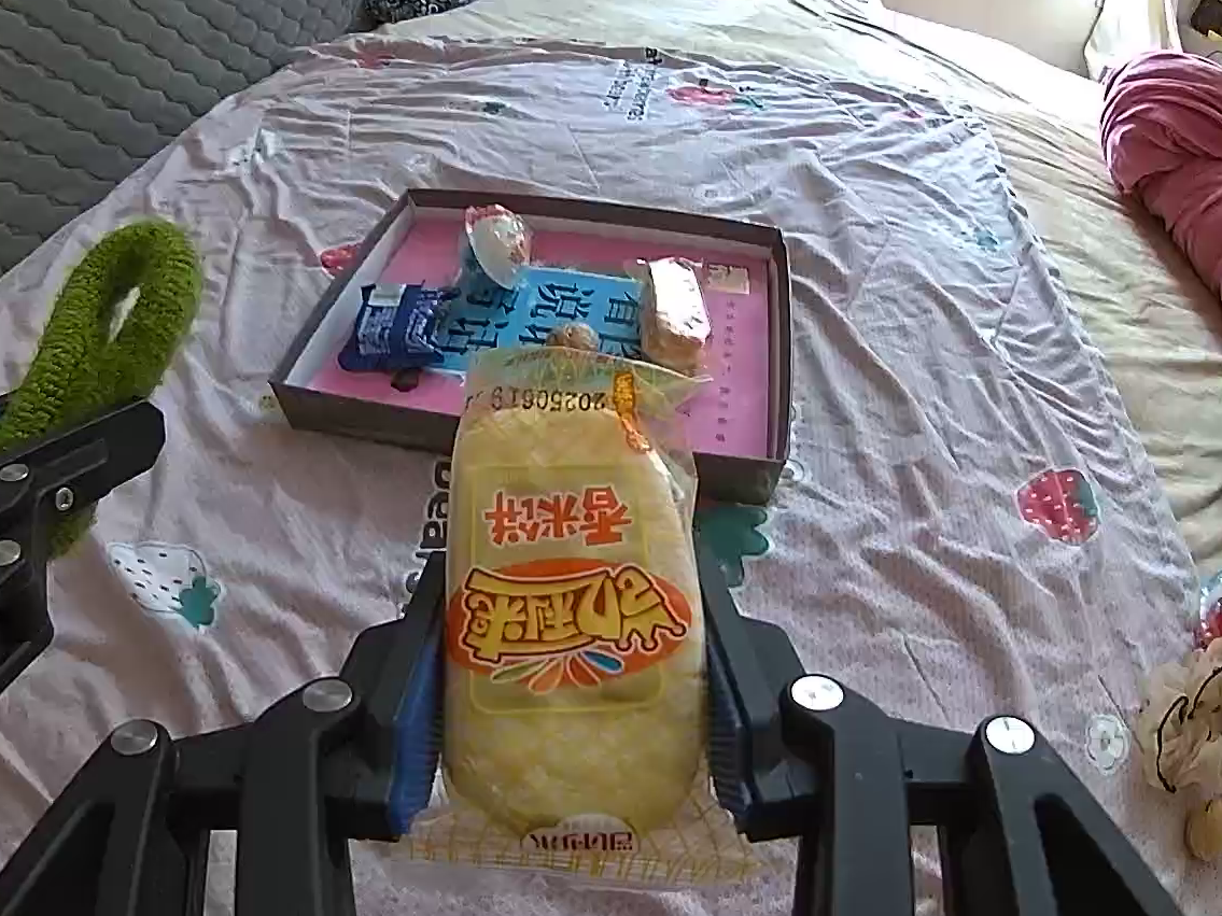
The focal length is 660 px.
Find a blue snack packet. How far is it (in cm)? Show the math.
Position in the image: (397, 323)
Opposite edges: (354, 326), (439, 329)
Span in pixels = sqrt((439 - 354)^2 + (329 - 326)^2) = 85 px
Real span: about 5.7 cm
Distance from the camera = focal length * real span / span in pixels = 660 * 5.7 / 85 = 44.3 cm
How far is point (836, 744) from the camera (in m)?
0.06
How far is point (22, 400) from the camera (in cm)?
11.6
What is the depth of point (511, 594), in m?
0.10
